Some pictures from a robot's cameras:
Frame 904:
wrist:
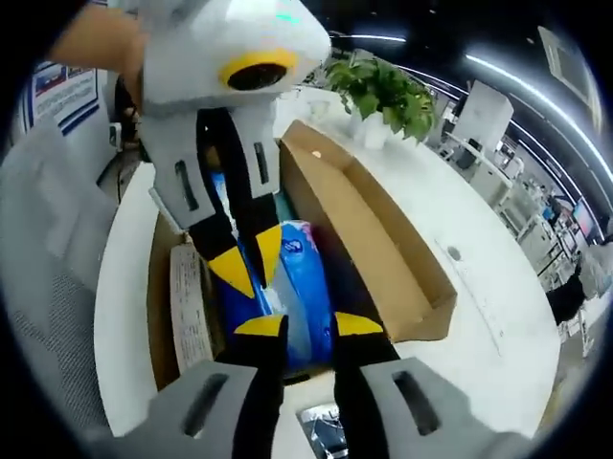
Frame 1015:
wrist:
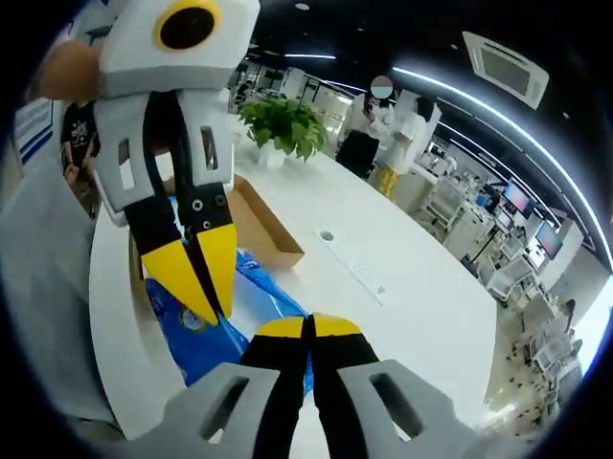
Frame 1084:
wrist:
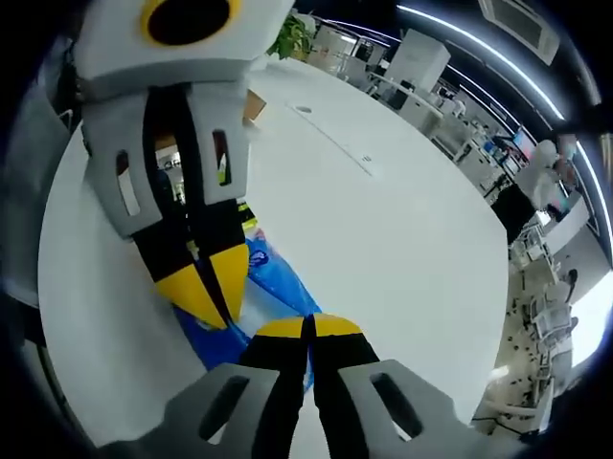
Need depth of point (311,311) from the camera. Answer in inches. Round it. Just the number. 5
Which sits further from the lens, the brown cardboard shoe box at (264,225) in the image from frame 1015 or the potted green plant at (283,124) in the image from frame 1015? potted green plant
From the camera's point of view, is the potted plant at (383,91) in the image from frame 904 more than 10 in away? yes
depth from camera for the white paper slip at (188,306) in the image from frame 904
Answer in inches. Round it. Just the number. 5
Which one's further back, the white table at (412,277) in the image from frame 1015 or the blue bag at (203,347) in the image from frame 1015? white table
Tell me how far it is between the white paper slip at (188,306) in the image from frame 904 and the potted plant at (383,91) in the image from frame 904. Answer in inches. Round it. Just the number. 24
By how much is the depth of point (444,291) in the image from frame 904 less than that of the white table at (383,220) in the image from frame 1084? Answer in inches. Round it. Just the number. 3
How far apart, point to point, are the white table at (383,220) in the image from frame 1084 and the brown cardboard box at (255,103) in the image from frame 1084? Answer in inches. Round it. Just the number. 11
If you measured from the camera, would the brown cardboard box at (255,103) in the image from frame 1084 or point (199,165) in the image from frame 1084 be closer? point (199,165) in the image from frame 1084
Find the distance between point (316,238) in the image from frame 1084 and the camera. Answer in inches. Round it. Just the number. 9
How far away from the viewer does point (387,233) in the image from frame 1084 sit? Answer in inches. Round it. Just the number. 11
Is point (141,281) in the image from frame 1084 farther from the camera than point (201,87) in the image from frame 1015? yes
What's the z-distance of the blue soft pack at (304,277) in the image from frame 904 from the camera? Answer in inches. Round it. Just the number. 6
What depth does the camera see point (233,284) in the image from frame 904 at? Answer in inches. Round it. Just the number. 5
